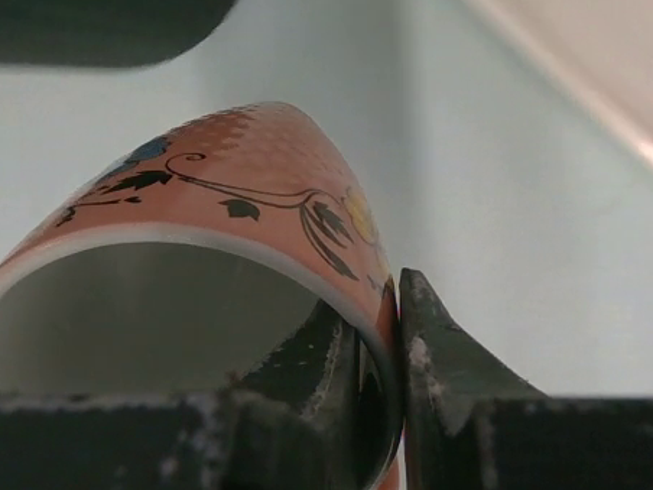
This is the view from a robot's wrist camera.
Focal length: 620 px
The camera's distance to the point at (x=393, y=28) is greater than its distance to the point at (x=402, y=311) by twenty-two centimetres.
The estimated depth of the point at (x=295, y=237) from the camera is eleven centimetres.
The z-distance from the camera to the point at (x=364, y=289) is eleven centimetres.
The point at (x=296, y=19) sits thirty-five centimetres from the camera.
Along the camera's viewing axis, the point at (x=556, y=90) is thirty-two centimetres out.
